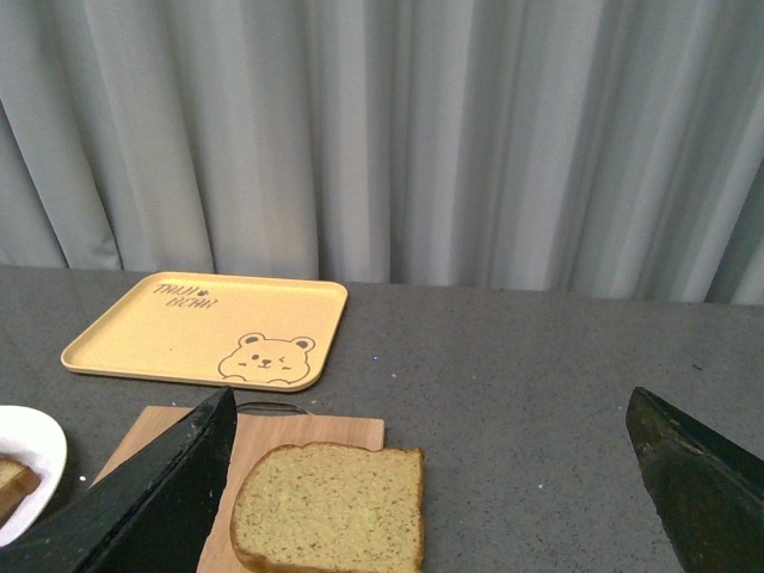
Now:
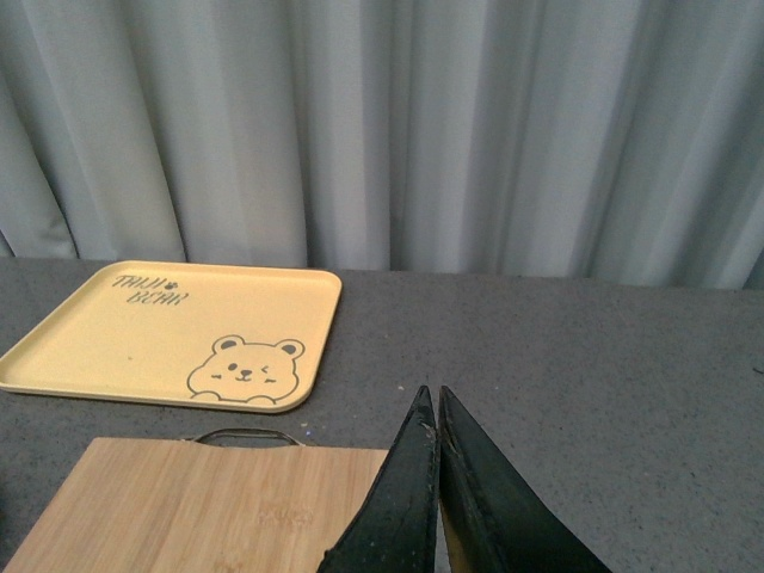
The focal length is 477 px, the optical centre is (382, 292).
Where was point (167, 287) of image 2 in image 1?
[199, 294]
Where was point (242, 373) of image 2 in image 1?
[263, 361]
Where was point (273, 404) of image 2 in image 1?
[289, 385]
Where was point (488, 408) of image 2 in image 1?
[465, 392]
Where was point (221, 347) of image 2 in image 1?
[245, 342]
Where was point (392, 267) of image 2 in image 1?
[391, 281]
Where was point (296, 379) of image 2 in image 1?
[308, 367]
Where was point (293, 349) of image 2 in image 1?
[305, 344]
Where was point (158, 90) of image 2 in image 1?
[198, 130]
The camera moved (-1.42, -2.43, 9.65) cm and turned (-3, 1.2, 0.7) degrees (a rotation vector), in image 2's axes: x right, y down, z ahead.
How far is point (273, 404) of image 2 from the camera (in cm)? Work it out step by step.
In image 1: (289, 385)
Lens distortion: small
Corrected for the turn = (289, 385) rotated by (3, -1.2, -0.7) degrees = (280, 361)
Disparity in y = 361 − 404 = -43 px
Pixels from centre = 361 − 292 = 69 px
Depth = (focal length × move down − pixels from centre × move ahead) ÷ disparity = (477 × (-2.43) − 69 × 9.65) ÷ (-43) = (-1159.11 − 665.85) ÷ (-43) = -1824.96 ÷ (-43) = 42.4 cm
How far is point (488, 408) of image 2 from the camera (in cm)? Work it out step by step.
In image 1: (465, 392)
Lens distortion: small
Corrected for the turn = (465, 392) rotated by (3, -1.2, -0.7) degrees = (455, 365)
Disparity in y = 365 − 408 = -43 px
Pixels from centre = 365 − 292 = 73 px
Depth = (focal length × move down − pixels from centre × move ahead) ÷ disparity = (477 × (-2.43) − 73 × 9.65) ÷ (-43) = (-1159.11 − 704.45) ÷ (-43) = -1863.56 ÷ (-43) = 43.3 cm
